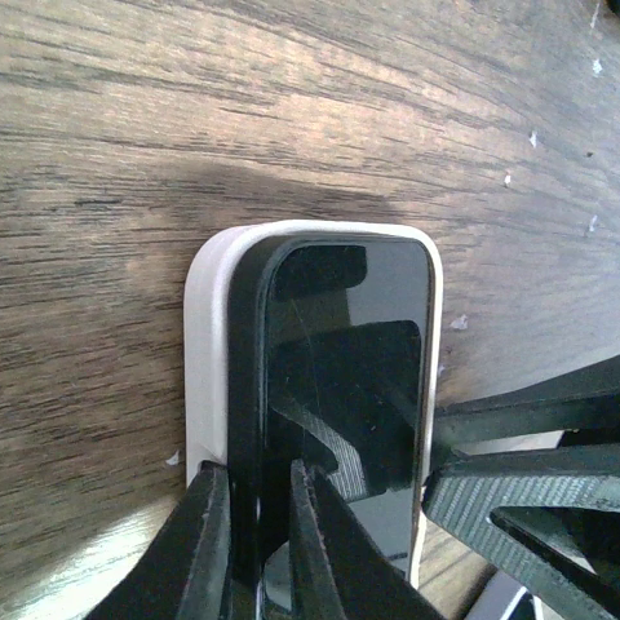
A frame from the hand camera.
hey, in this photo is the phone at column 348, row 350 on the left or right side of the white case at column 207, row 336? right
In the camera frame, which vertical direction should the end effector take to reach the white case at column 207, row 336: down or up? up
